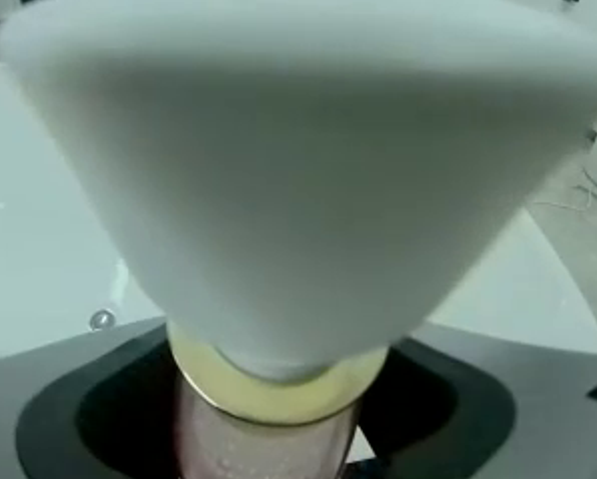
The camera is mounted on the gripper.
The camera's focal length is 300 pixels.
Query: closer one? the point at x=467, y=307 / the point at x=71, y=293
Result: the point at x=467, y=307
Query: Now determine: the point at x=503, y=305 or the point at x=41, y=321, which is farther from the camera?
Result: the point at x=41, y=321
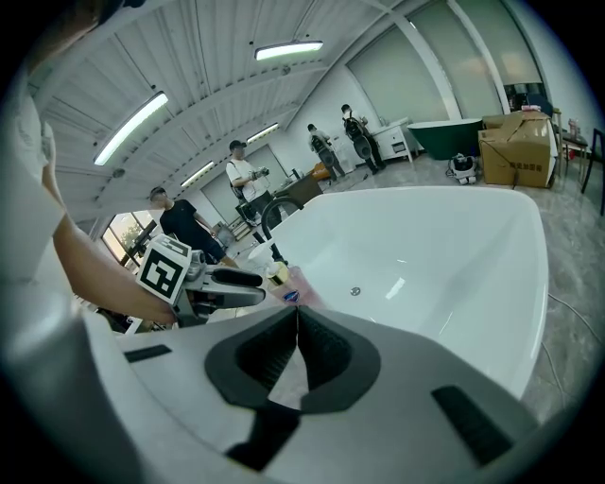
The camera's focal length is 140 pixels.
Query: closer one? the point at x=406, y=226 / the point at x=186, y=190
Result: the point at x=406, y=226
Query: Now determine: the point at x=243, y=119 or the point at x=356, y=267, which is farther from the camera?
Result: the point at x=243, y=119
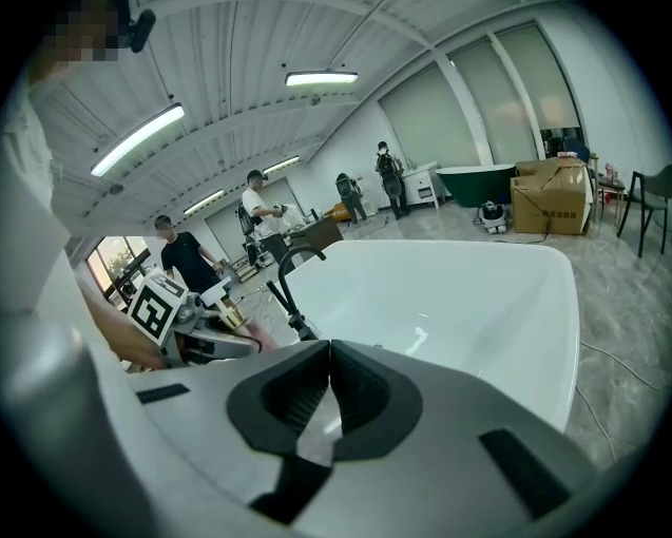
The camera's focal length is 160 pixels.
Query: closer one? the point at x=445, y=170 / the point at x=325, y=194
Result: the point at x=445, y=170
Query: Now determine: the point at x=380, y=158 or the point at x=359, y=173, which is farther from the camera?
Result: the point at x=359, y=173
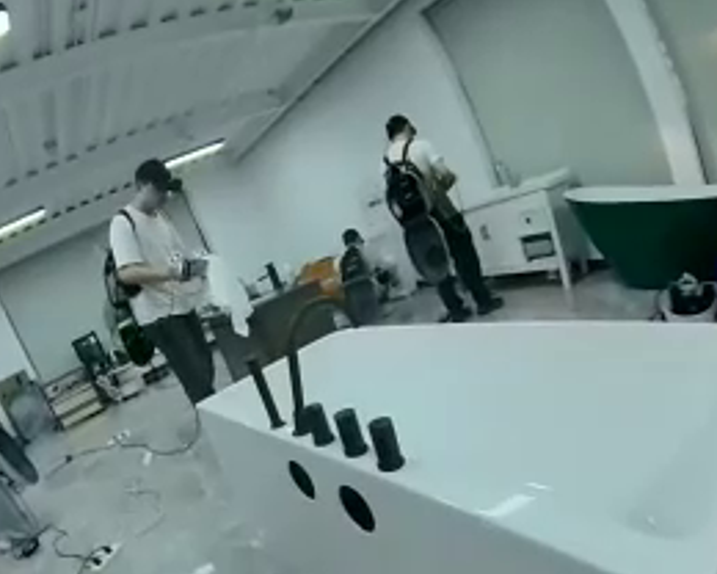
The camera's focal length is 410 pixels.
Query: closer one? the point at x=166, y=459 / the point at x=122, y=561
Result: the point at x=122, y=561
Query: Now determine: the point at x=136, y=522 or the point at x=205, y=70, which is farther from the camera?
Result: the point at x=205, y=70
